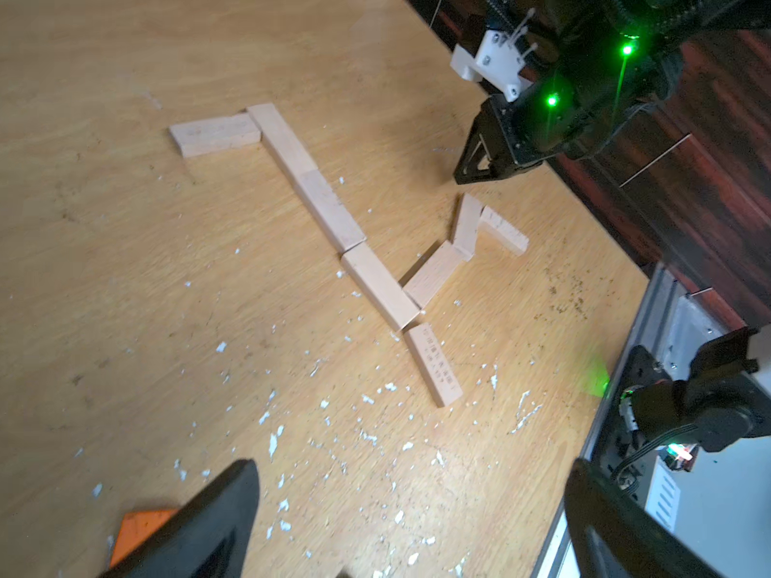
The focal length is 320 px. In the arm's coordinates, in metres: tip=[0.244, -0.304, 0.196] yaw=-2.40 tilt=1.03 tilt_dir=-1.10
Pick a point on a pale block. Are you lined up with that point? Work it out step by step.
Pale block: pixel (424, 346)
Spot straight below the gripper: (306, 479)
Error right in the image ≈ 0.096 m
Error up in the image ≈ 0.108 m
Image right, in the arm's axes = (cos(yaw), sin(yaw)) = (cos(-2.40), sin(-2.40)) = (-0.737, -0.675)
Image up, in the arm's axes = (-sin(yaw), cos(yaw)) = (0.675, -0.737)
Move = error right × image right + error up × image up = 0.096 × (-0.737, -0.675) + 0.108 × (0.675, -0.737) = (0.002, -0.144) m
New position = tip + move = (0.244, -0.304) + (0.002, -0.144) = (0.246, -0.448) m
Distance to move = √(0.002² + (-0.144)²) = 0.144 m
Lined up (within 0.02 m)? 0.144 ≥ 0.02, so no
